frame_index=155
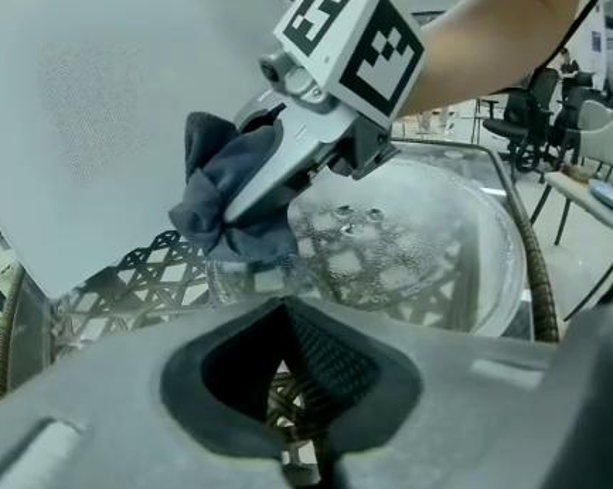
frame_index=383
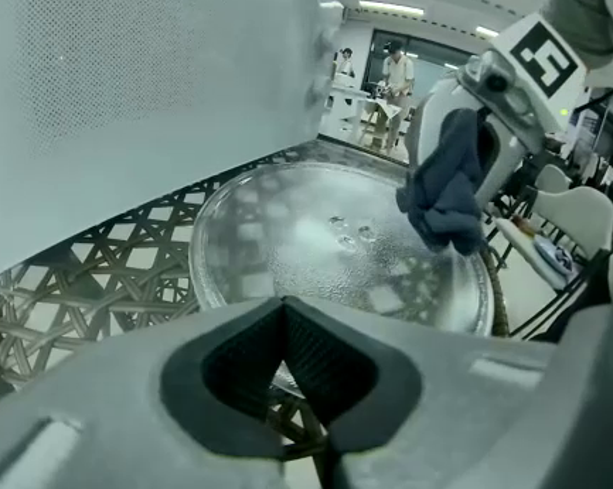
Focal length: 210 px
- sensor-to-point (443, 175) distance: 0.149 metres
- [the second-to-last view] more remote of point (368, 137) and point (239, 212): Point (239, 212)
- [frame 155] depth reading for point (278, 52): 0.102 metres
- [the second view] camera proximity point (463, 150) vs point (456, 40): Point (463, 150)
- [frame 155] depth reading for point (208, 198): 0.146 metres
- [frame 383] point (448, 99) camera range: 0.149 metres
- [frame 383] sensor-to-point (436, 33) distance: 3.149 metres
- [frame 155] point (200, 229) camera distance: 0.149 metres
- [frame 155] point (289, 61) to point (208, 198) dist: 0.114 metres
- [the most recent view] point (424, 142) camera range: 0.154 metres
